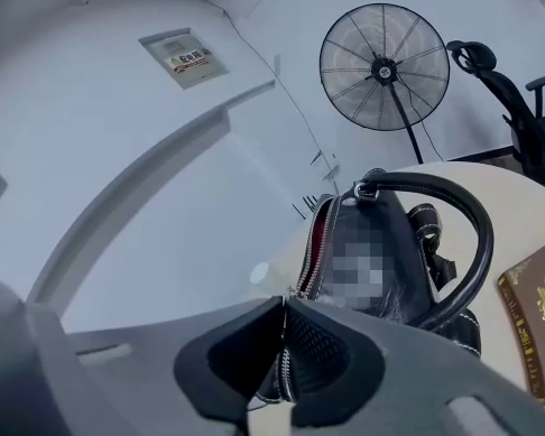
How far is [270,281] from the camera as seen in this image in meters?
0.38

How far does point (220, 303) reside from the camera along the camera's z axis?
0.91 metres

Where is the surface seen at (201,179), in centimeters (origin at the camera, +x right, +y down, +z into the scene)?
(-41.9, -22.2, 95.3)

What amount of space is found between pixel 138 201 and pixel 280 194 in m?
0.94

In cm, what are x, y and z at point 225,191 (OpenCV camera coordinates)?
(-29.1, -16.7, 104.1)

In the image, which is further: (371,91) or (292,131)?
(292,131)

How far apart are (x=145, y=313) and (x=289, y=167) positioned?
131.3 cm

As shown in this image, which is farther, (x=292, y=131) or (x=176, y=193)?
(x=292, y=131)

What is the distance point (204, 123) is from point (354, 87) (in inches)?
37.62

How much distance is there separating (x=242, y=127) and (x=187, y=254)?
88.8 centimetres

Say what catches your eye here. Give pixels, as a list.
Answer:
- zipper (315, 263)

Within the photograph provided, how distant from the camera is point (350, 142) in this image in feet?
4.44

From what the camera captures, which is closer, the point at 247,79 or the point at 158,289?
the point at 158,289

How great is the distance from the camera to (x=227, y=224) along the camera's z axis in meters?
1.02

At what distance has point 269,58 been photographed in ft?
3.64

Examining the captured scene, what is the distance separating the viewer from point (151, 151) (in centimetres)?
71.6

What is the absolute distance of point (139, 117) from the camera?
2.119ft

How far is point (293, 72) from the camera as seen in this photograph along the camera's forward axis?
44.36 inches
